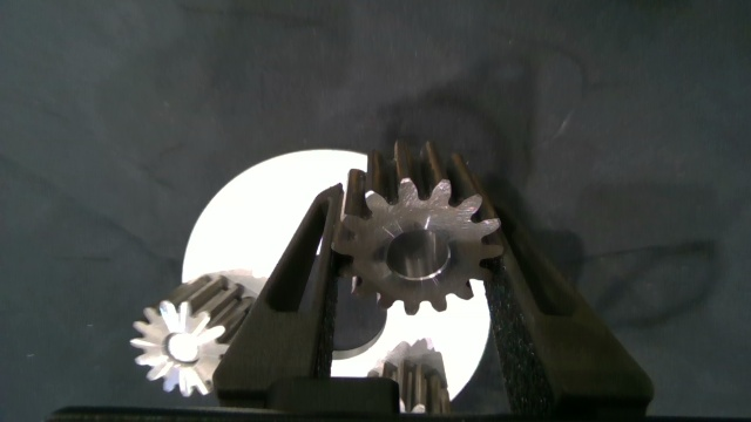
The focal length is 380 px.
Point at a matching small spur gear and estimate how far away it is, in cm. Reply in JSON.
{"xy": [413, 238], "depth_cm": 9.7}
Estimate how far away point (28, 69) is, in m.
0.16
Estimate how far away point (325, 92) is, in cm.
15.1
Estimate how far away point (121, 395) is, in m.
0.20
